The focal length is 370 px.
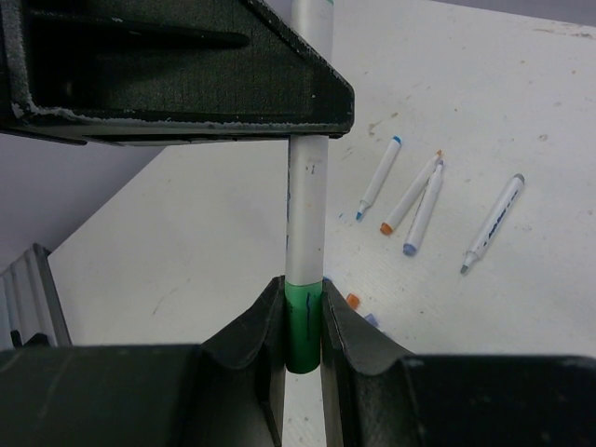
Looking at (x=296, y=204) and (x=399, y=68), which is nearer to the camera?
(x=296, y=204)

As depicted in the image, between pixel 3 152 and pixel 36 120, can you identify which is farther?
pixel 3 152

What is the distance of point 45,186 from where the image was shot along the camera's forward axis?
575 mm

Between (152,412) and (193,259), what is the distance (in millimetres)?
448

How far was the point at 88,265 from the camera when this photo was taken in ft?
1.759

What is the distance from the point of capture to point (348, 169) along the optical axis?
17.13 inches

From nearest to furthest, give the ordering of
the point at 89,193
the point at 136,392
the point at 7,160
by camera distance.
the point at 136,392
the point at 7,160
the point at 89,193

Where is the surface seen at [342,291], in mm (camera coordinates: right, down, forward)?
(36, 61, 360)

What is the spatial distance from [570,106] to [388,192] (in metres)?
0.199

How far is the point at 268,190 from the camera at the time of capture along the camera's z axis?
1.540 feet

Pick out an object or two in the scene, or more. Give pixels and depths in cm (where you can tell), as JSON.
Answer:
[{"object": "green cap", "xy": [303, 328], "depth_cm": 11.9}, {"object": "purple cap", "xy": [371, 319]}, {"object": "orange cap", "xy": [354, 300]}]

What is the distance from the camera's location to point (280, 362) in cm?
10.4

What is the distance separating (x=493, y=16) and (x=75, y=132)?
0.549m

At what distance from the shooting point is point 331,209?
41.6 cm

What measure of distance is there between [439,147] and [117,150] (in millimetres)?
508

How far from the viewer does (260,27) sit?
9.5 cm

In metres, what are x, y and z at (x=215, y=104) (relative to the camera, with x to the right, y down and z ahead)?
(-0.024, -0.033, 0.096)

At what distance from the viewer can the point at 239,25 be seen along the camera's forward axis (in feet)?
0.308
